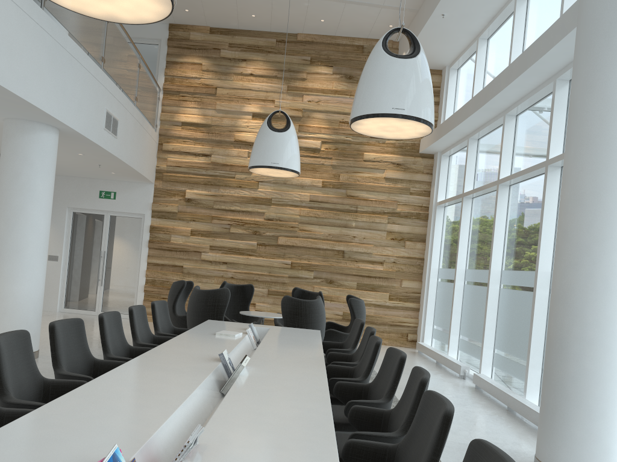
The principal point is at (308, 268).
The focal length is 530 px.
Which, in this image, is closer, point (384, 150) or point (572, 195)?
point (572, 195)

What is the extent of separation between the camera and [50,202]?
7.14 meters

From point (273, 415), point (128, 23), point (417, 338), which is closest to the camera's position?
point (273, 415)

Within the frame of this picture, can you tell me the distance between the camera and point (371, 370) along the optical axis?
4.74 meters

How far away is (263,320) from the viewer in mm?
8979

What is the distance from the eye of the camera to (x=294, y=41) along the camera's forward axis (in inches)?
467

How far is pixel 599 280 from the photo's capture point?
14.1 feet

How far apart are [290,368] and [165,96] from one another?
9483mm

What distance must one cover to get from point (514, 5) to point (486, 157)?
2.41 meters

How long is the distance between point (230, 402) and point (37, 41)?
16.7ft

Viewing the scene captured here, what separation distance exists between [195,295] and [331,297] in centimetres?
460

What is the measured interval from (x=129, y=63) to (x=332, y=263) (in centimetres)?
561

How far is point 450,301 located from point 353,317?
278 centimetres

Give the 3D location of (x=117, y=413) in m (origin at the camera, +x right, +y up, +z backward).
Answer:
(-0.97, -0.74, -2.71)

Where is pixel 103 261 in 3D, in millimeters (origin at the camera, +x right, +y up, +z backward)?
(-4628, 135, -12089)

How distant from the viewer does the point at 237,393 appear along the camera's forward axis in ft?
11.0

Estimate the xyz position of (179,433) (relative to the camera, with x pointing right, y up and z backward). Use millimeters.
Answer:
(-669, -858, -2765)

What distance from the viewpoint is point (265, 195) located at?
11.9 m

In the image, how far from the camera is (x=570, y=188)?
4.51m

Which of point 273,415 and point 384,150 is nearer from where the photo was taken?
point 273,415

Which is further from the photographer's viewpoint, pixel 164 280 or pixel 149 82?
pixel 164 280

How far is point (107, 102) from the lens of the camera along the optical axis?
8259 mm

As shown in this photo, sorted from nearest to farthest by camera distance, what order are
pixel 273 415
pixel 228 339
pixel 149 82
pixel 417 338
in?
pixel 273 415 → pixel 228 339 → pixel 149 82 → pixel 417 338
